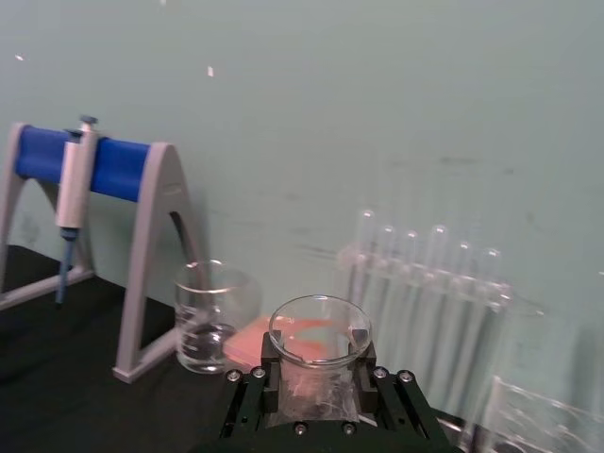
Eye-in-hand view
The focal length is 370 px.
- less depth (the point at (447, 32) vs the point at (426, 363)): point at (447, 32)
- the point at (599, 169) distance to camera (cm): 30.8
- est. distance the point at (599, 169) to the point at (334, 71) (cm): 25.8
